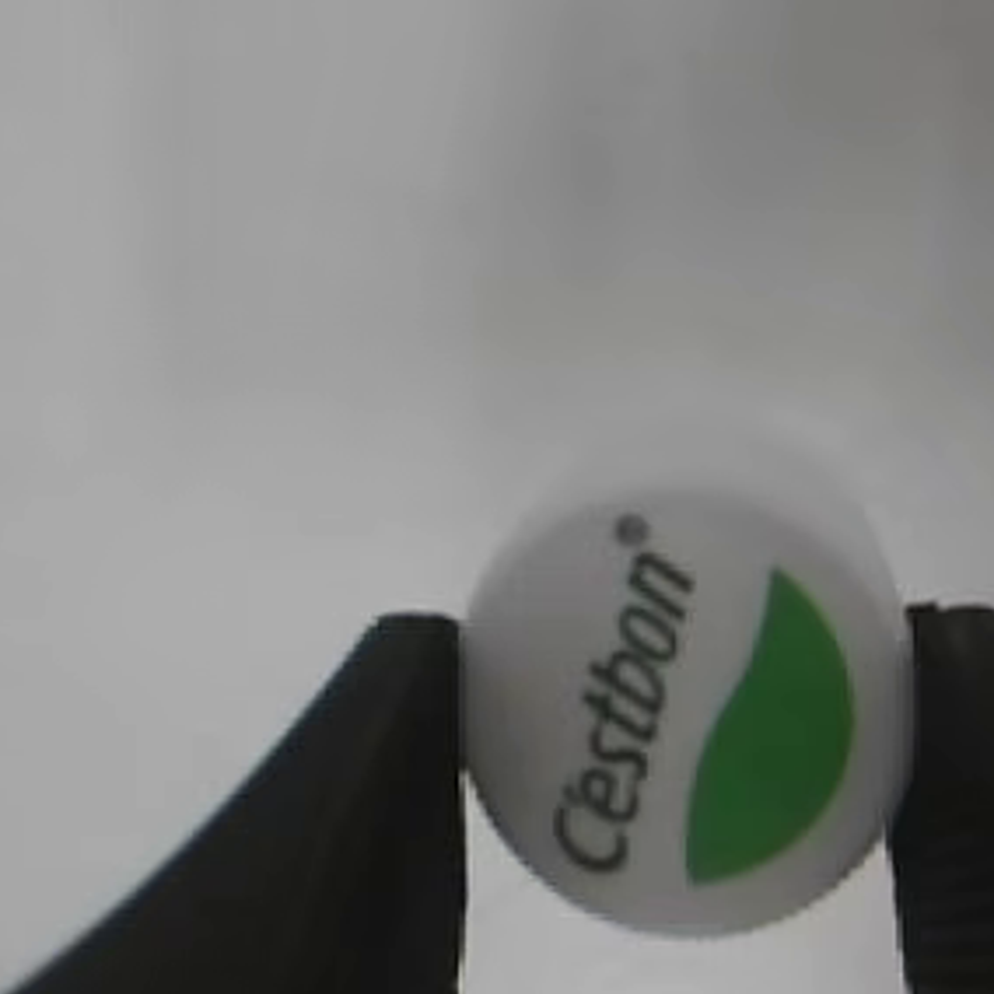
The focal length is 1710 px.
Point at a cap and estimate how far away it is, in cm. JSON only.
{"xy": [687, 719], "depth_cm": 11.0}
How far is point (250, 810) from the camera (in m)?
0.09
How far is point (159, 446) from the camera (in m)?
0.18
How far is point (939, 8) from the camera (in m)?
0.17
